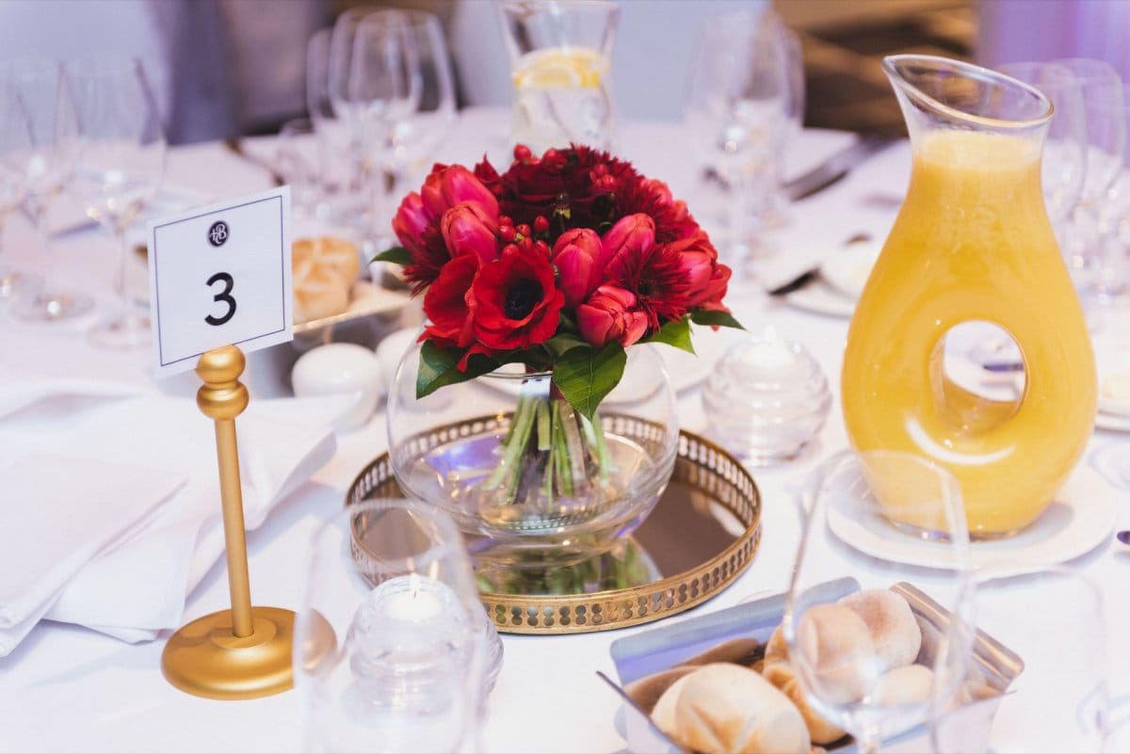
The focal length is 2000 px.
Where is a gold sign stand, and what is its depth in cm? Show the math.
Pixel: (235, 630)
Opposite edges: (225, 345), (235, 697)
Size in the image = sqrt((235 - 225)^2 + (697 - 345)^2) = 352 px
Real size ≈ 21.2 cm
Distance = focal length * real size / size in the image = 2000 * 21.2 / 352 = 120.5 cm
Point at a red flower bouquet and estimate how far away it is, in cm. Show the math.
Pixel: (554, 284)
Opposite edges: (378, 257), (727, 281)
Size in the image = sqrt((727 - 378)^2 + (281 - 257)^2) = 350 px
Real size ≈ 21.4 cm
Distance = focal length * real size / size in the image = 2000 * 21.4 / 350 = 122.3 cm
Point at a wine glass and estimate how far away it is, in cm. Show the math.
Pixel: (115, 168)
Opposite edges: (111, 57), (124, 346)
Size in the image = sqrt((124 - 111)^2 + (346 - 57)^2) = 289 px
Real size ≈ 25.6 cm
Distance = focal length * real size / size in the image = 2000 * 25.6 / 289 = 177.2 cm
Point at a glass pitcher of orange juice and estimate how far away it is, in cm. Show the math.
Pixel: (971, 279)
Opposite edges: (957, 62), (981, 537)
Size in the image = sqrt((981 - 957)^2 + (537 - 62)^2) = 476 px
Real size ≈ 30.8 cm
Distance = focal length * real size / size in the image = 2000 * 30.8 / 476 = 129.4 cm
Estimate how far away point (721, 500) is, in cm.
139.3
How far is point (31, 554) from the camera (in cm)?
126.5
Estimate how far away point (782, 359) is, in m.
1.493
